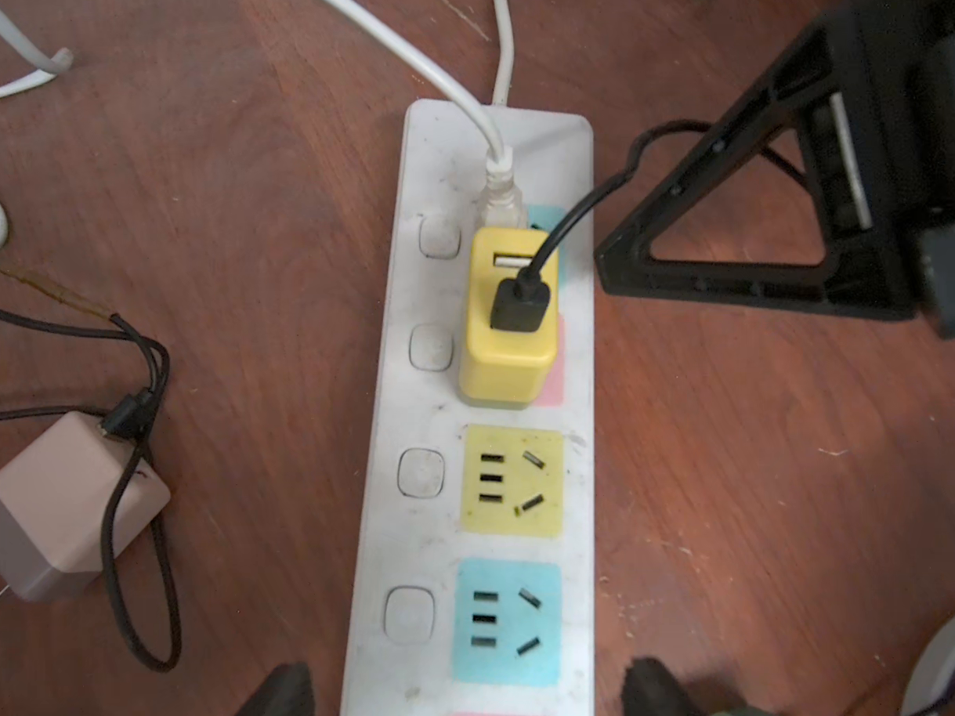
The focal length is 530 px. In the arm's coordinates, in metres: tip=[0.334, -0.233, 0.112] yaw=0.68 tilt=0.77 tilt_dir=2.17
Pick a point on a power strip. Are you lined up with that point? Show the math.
Power strip: at (420, 540)
Going straight down, the gripper lands at: (459, 611)
Error right in the image ≈ -0.013 m
Error up in the image ≈ 0.021 m
Image right, in the arm's axes = (cos(yaw), sin(yaw)) = (cos(0.68), sin(0.68)) = (0.778, 0.629)
Image up, in the arm's axes = (-sin(yaw), cos(yaw)) = (-0.629, 0.778)
Move = error right × image right + error up × image up = -0.013 × (0.778, 0.629) + 0.021 × (-0.629, 0.778) = (-0.023, 0.008) m
Goal = tip + move = (0.334, -0.233) + (-0.023, 0.008) = (0.311, -0.225) m
Distance to move = √((-0.023)² + 0.008²) = 0.024 m
Lined up (within 0.02 m)? 0.024 ≥ 0.02, so no
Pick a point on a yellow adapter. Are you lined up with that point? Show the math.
Yellow adapter: at (508, 335)
Going straight down, the gripper lands at: (459, 611)
Error right in the image ≈ 0.013 m
Error up in the image ≈ 0.075 m
Image right, in the arm's axes = (cos(yaw), sin(yaw)) = (cos(0.68), sin(0.68)) = (0.778, 0.629)
Image up, in the arm's axes = (-sin(yaw), cos(yaw)) = (-0.629, 0.778)
Move = error right × image right + error up × image up = 0.013 × (0.778, 0.629) + 0.075 × (-0.629, 0.778) = (-0.037, 0.067) m
Goal = tip + move = (0.334, -0.233) + (-0.037, 0.067) = (0.297, -0.166) m
Distance to move = √((-0.037)² + 0.067²) = 0.077 m
Lined up (within 0.02 m)? 0.077 ≥ 0.02, so no
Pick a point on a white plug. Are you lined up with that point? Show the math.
White plug: at (501, 189)
Going straight down, the gripper lands at: (459, 611)
Error right in the image ≈ 0.011 m
Error up in the image ≈ 0.123 m
Image right, in the arm's axes = (cos(yaw), sin(yaw)) = (cos(0.68), sin(0.68)) = (0.778, 0.629)
Image up, in the arm's axes = (-sin(yaw), cos(yaw)) = (-0.629, 0.778)
Move = error right × image right + error up × image up = 0.011 × (0.778, 0.629) + 0.123 × (-0.629, 0.778) = (-0.069, 0.103) m
Goal = tip + move = (0.334, -0.233) + (-0.069, 0.103) = (0.265, -0.130) m
Distance to move = √((-0.069)² + 0.103²) = 0.124 m
Lined up (within 0.02 m)? 0.124 ≥ 0.02, so no
